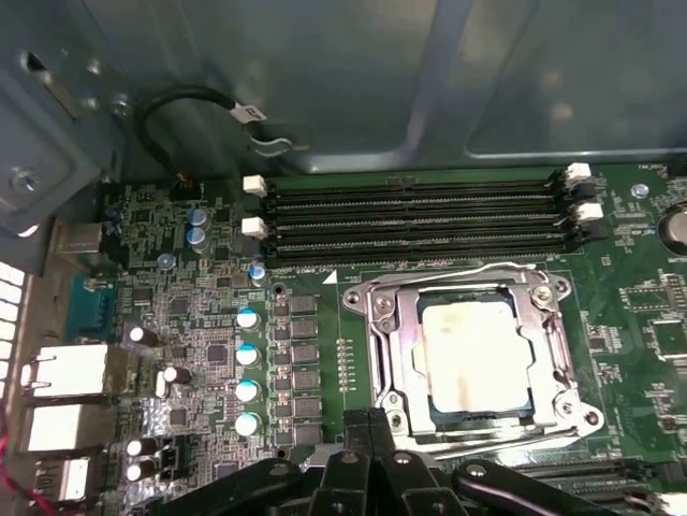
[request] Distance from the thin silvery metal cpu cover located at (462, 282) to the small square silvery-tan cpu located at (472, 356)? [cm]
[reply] ~3.3 centimetres
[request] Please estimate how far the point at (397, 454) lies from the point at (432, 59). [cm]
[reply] I'd say 12.7 centimetres.
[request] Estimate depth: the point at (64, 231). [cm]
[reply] Somewhere near 16.4 centimetres.
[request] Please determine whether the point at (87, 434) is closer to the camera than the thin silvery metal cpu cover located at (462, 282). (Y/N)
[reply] Y
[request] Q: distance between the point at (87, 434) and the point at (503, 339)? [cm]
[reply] I get 16.0 centimetres.
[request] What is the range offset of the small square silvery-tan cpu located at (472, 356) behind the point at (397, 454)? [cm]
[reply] Approximately 6.1 centimetres.
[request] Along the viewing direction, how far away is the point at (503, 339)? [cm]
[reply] It's about 17.5 centimetres away.
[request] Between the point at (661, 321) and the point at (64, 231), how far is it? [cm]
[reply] My estimate is 25.4 centimetres.
